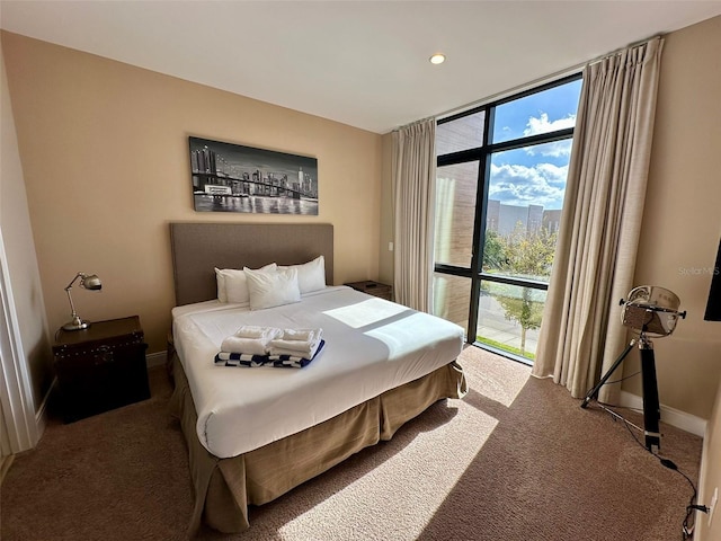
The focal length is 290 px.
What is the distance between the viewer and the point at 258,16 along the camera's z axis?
1.78 meters

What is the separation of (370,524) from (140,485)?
1.22 meters

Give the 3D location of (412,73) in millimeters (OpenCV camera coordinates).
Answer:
(437, -1640, 2412)

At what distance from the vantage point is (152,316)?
2.66 metres

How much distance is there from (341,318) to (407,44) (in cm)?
206

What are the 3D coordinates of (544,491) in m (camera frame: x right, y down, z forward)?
(0.98, 1.17, 1.53)

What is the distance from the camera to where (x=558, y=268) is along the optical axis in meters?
2.43

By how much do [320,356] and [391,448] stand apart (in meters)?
0.76

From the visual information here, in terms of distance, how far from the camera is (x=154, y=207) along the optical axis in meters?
2.56

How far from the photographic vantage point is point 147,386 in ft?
7.26

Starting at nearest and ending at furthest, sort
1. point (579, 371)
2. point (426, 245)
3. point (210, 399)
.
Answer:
point (210, 399) < point (579, 371) < point (426, 245)

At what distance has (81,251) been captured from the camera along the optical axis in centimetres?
231

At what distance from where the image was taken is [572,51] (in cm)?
206

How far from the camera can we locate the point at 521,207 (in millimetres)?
2855

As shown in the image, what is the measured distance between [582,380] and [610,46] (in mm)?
2445

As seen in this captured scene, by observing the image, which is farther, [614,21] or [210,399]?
[614,21]

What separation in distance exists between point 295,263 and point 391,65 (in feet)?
6.97

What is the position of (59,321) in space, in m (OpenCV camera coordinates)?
(-2.40, 0.41, 2.31)

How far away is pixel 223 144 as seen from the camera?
2781 millimetres

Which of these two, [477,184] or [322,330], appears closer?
[322,330]

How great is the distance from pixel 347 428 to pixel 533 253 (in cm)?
234

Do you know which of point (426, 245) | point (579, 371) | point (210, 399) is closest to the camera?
point (210, 399)

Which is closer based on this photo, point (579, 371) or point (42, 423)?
point (42, 423)
